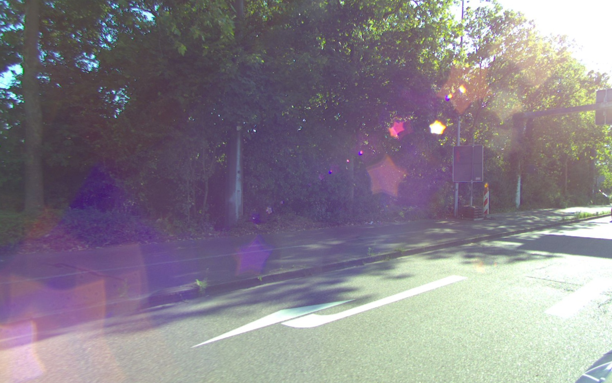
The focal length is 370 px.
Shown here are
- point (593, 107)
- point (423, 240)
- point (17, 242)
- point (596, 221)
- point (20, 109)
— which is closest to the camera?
point (17, 242)

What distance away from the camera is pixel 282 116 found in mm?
10042

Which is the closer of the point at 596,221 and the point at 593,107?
the point at 596,221

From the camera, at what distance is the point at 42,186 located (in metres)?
8.28

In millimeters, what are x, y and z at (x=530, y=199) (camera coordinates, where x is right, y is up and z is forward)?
(15318, -512, 26054)

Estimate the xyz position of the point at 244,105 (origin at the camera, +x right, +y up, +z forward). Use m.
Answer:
(-1.47, 1.95, 8.77)

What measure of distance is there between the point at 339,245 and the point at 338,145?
14.1 feet

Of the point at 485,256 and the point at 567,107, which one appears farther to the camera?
the point at 567,107

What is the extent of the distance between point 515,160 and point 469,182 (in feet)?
21.7

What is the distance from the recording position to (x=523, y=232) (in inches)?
527

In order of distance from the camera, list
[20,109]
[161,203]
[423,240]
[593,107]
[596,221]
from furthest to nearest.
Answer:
[593,107] > [596,221] > [161,203] > [423,240] > [20,109]

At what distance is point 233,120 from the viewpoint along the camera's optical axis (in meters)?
9.20

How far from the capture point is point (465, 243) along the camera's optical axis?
10499 millimetres

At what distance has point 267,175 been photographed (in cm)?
1093

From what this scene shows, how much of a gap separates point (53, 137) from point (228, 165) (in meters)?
4.19

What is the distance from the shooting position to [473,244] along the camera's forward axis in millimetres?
10201

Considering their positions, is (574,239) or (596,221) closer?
(574,239)

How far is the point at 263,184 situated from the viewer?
10.9m

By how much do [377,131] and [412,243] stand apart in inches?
211

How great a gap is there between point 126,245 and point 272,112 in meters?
4.45

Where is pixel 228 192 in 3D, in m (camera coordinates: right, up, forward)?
(-2.17, -0.02, 10.45)

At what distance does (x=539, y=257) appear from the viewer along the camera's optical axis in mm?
8527

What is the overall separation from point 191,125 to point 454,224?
10.0 metres
